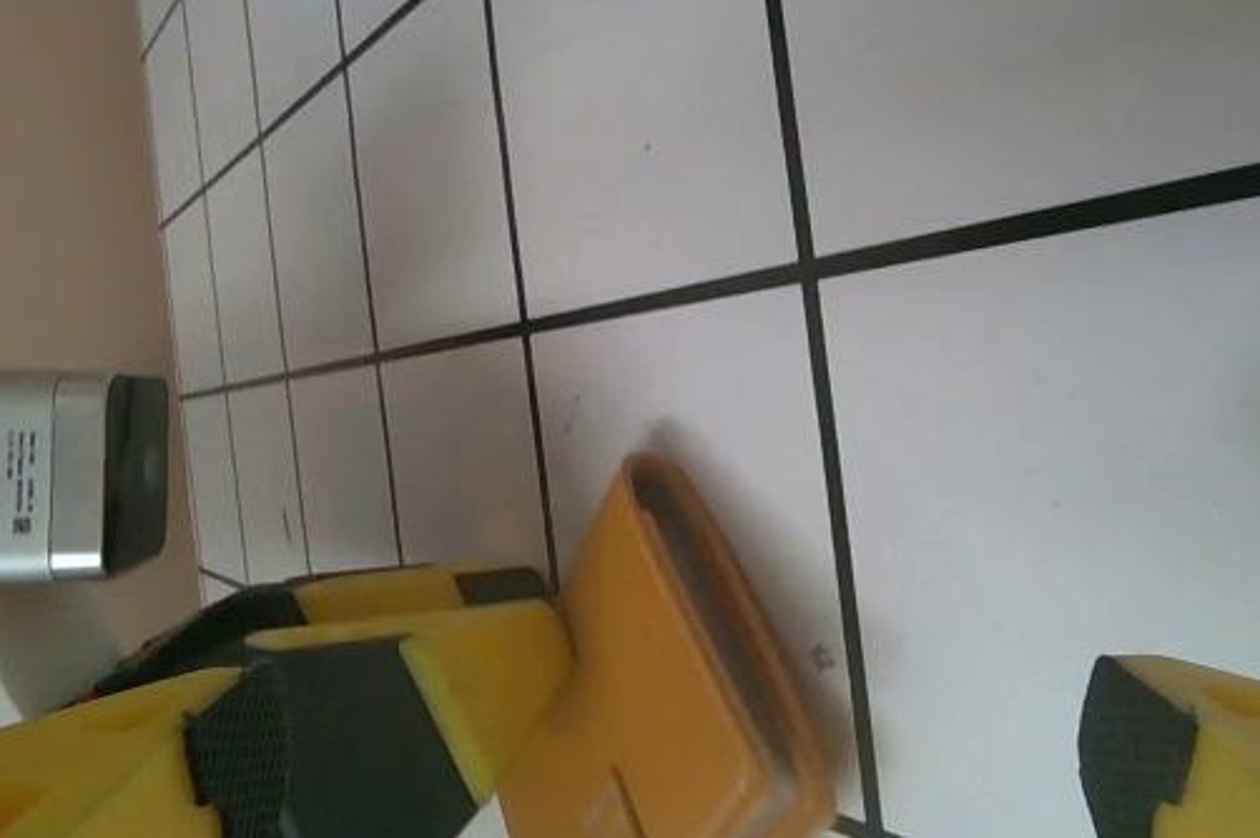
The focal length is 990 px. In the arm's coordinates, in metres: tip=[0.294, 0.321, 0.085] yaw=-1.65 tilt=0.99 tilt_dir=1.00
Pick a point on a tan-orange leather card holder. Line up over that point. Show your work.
Tan-orange leather card holder: pixel (668, 779)
Where the gripper would land: (1098, 572)
Offset right in the picture ~ -0.070 m
Offset up in the picture ~ -0.050 m
Picture right, in the arm's axes = (cos(yaw), sin(yaw)) = (cos(-1.65), sin(-1.65)) = (-0.079, -0.997)
Picture up, in the arm's axes = (-sin(yaw), cos(yaw)) = (0.997, -0.079)
Move = offset right * picture right + offset up * picture up = -0.070 * (-0.079, -0.997) + (-0.050) * (0.997, -0.079) = (-0.044, 0.074) m
Goal = tip + move = (0.294, 0.321) + (-0.044, 0.074) = (0.250, 0.395) m
Length of the move = sqrt((-0.044)**2 + 0.074**2) = 0.086 m
Lined up to begin with (within 0.02 m)? 0.086 >= 0.02, so no
